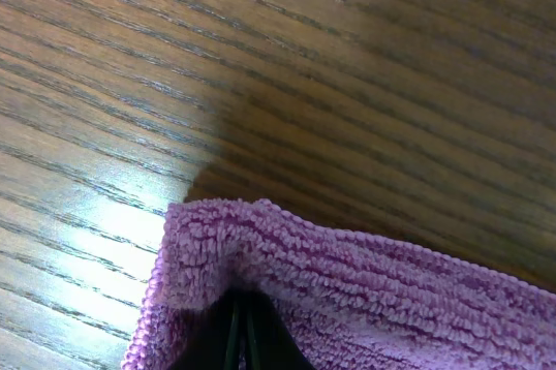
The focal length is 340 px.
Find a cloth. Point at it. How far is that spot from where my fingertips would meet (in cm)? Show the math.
Where the fingertips would meet: at (236, 303), depth ≈ 9.5 cm
Cloth: at (350, 287), depth ≈ 8.5 cm
Forward = object depth − fingertip depth = 8.5 − 9.5 = -1.0 cm
Right of the fingertips ≈ 2.9 cm
Down from the fingertips ≈ -0.8 cm
Straight-line distance = √(forward² + right² + down²) = √((-1.0)² + 2.9² + (-0.8)²) = 3.2 cm
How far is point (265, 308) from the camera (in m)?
0.077
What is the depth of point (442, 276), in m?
0.088
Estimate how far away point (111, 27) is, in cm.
8.1
